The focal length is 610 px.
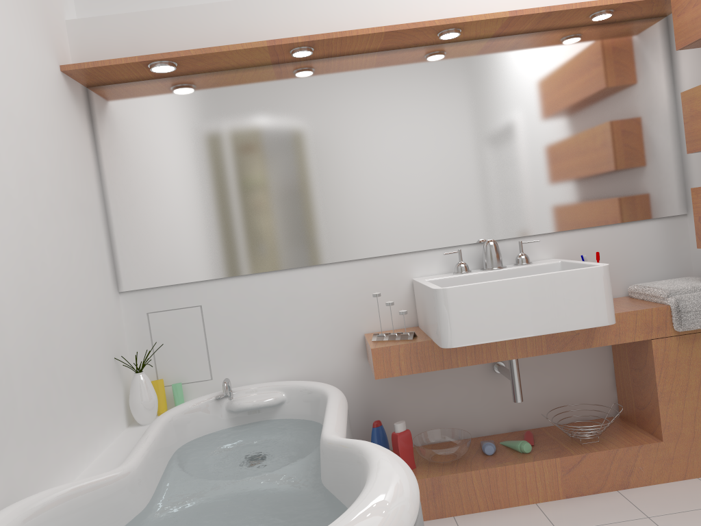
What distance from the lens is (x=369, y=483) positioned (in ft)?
4.08

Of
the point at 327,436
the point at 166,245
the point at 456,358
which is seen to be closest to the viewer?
the point at 327,436

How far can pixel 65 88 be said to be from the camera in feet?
7.72

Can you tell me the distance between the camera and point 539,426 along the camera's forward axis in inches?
109

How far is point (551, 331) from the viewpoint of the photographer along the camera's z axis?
86.2 inches

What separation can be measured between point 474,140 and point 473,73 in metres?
0.29

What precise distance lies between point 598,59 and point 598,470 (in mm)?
1757

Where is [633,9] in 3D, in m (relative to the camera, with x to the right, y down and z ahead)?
(1.18, -1.06, 2.54)

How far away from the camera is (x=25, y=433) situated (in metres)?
1.72

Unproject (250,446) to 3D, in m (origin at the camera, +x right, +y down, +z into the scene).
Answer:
(-0.37, 0.68, 2.23)

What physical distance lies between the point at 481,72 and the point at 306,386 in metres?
1.55

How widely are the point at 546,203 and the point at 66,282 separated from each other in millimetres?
1988

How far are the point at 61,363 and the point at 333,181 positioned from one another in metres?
1.29

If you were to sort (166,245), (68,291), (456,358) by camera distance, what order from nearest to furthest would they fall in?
(68,291), (456,358), (166,245)

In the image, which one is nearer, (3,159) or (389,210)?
(3,159)

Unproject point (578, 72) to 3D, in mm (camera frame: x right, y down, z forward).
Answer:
(1010, -843, 2694)

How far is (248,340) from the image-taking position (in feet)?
8.80

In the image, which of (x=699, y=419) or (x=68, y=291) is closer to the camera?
(x=68, y=291)

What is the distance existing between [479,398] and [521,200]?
2.99 feet

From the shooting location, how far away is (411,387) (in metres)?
2.73

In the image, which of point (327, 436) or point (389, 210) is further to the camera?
point (389, 210)

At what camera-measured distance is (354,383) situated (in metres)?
2.71

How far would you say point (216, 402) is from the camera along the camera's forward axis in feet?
8.30
